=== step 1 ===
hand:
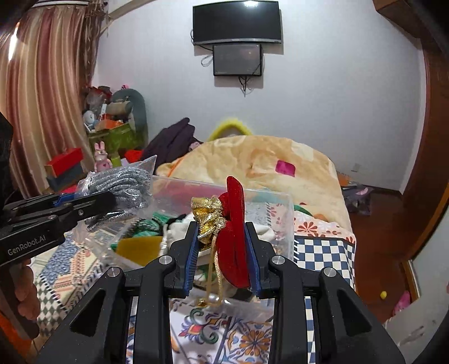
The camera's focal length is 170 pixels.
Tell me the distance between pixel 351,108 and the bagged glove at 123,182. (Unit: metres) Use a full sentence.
Pixel 351,108 and the bagged glove at 123,182 sit about 1.710 m from each other.
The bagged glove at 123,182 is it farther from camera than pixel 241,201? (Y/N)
Y
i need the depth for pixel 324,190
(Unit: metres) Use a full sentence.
Judging by eye, pixel 324,190 is 0.579 m from the camera.
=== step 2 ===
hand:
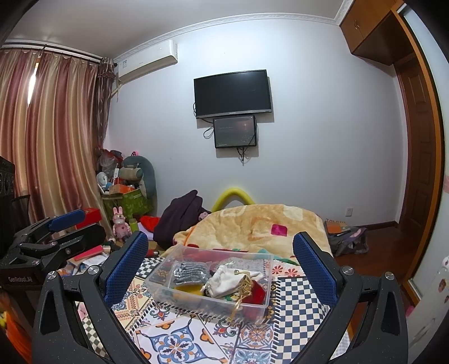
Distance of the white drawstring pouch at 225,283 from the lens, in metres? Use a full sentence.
In camera coordinates, the white drawstring pouch at 225,283 has a depth of 0.315 m.
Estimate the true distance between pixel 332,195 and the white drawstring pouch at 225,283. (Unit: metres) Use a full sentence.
The distance separating pixel 332,195 and the white drawstring pouch at 225,283 is roughly 1.658 m.
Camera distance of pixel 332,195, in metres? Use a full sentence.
Pixel 332,195 has a depth from the camera of 1.508 m.
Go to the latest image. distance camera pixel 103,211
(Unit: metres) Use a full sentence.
Seen from the camera, pixel 103,211 lies at a depth of 1.591 m.
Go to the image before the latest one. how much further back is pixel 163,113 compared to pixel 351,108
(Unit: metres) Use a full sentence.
Depth-wise, pixel 163,113 exceeds pixel 351,108 by 0.485 m.
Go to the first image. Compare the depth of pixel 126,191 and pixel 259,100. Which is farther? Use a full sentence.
Of pixel 126,191 and pixel 259,100, the more distant from the viewpoint is pixel 259,100.
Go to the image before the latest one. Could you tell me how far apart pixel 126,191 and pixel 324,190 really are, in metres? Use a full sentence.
The direct distance between pixel 126,191 and pixel 324,190 works out to 0.655 m.
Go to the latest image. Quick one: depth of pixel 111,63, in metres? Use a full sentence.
From where the picture was taken, pixel 111,63 is about 1.602 m away.
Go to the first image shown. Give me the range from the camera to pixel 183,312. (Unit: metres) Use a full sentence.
Measured from the camera, pixel 183,312 is 0.163 m away.
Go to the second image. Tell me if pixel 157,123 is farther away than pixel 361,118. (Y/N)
Y
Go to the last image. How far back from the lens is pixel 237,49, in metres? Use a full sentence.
Looking through the camera, pixel 237,49 is about 1.393 m away.
